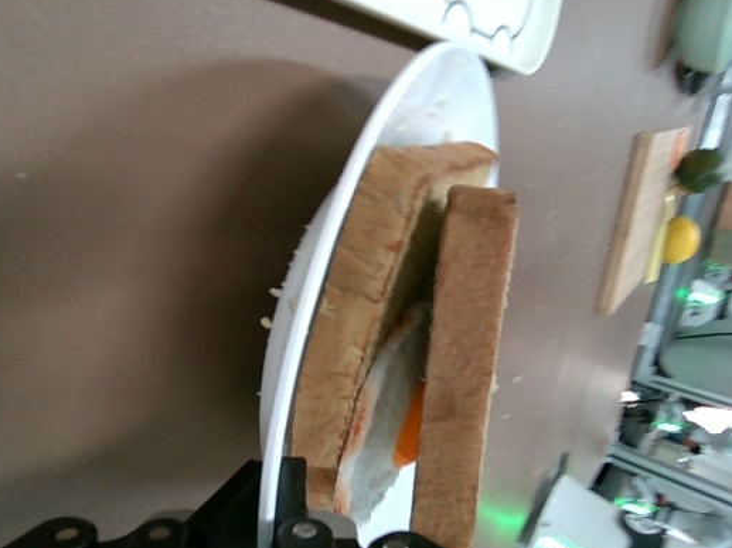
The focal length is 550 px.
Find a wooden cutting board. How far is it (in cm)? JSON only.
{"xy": [657, 150], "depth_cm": 72.7}
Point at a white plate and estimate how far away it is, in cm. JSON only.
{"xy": [441, 101], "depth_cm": 19.0}
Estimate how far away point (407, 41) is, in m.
0.23
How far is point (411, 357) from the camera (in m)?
0.17
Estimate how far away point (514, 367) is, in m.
0.50
